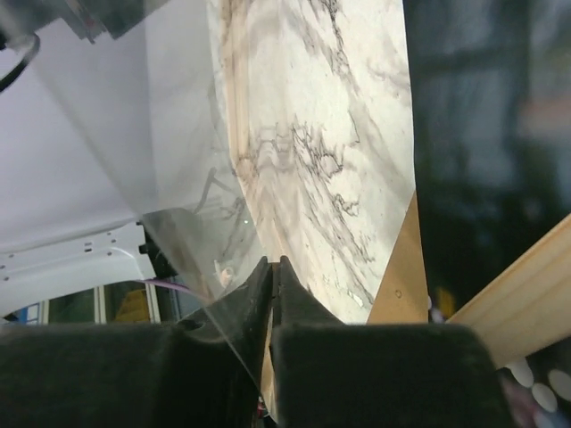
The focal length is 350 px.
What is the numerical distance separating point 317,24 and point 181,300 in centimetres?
221.8

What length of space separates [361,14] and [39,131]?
0.625 metres

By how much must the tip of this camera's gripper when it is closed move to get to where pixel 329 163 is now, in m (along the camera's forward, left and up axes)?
(0.070, -0.032, 0.053)

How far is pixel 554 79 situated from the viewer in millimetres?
78

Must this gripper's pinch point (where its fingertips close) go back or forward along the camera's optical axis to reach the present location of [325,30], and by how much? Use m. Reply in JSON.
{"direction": "forward", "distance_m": 0.034}

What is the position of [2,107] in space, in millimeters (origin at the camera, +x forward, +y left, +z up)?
(531, 440, 168)

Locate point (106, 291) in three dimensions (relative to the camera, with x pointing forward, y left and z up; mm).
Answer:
(2270, 1189, -488)

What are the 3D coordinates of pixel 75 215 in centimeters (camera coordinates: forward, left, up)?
(73.5, 45.2, 0.3)

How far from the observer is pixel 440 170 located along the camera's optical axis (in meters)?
0.119

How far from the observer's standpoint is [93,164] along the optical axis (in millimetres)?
664

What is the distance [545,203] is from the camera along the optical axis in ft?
0.285

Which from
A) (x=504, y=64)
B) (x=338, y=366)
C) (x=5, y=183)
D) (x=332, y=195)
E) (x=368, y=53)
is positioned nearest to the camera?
(x=338, y=366)

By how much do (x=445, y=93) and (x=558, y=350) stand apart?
0.080 m

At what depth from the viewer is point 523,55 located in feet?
0.272

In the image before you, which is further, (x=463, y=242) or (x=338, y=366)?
(x=463, y=242)

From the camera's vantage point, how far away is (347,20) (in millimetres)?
160

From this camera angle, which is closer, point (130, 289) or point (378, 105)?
point (378, 105)

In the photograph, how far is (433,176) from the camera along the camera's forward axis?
12.3 cm

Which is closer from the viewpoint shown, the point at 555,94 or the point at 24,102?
the point at 555,94

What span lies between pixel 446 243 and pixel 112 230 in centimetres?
42.0

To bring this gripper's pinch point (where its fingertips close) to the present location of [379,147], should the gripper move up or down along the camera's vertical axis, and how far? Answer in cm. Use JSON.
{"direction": "up", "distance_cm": 5.1}

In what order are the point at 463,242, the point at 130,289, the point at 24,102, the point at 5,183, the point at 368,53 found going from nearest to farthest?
the point at 463,242
the point at 368,53
the point at 24,102
the point at 5,183
the point at 130,289

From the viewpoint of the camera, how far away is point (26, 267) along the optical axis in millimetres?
394

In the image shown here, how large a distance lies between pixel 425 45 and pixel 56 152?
68.6cm

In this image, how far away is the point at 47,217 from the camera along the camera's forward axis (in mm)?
713

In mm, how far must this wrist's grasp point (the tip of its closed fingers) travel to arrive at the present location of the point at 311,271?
162
